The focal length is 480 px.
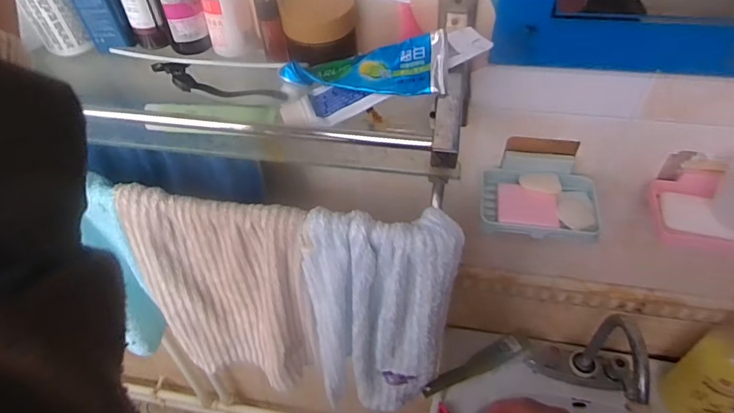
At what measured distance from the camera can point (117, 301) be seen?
20.8 centimetres

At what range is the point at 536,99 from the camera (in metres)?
0.526

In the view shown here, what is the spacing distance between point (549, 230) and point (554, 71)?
16.7 centimetres

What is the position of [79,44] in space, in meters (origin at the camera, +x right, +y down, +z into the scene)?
(-0.304, -0.171, 0.495)

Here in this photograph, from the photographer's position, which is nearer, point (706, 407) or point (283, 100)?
point (283, 100)

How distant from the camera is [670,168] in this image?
55.8cm

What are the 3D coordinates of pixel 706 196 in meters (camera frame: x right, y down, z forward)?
(0.367, -0.011, 0.540)

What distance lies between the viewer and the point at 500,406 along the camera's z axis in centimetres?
56.4

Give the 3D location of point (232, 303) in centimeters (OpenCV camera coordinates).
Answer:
(-18.4, 13.3, 65.4)

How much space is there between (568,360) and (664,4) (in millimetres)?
984

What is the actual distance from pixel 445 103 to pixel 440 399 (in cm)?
57.1

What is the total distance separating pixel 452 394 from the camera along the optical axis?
2.645 ft

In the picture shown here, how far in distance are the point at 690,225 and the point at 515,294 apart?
0.279 meters

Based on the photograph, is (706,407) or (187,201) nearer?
(187,201)

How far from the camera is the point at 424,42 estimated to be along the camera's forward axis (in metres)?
0.402

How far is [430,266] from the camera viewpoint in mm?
504

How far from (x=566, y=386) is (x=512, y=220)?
41.7 cm

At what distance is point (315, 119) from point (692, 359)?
709 mm

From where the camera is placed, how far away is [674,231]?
551 millimetres

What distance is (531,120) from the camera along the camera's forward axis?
1.797ft

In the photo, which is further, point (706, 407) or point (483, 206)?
point (706, 407)

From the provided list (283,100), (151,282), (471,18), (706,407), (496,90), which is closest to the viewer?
(283,100)

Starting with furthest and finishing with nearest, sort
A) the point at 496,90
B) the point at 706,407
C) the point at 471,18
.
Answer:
1. the point at 706,407
2. the point at 496,90
3. the point at 471,18
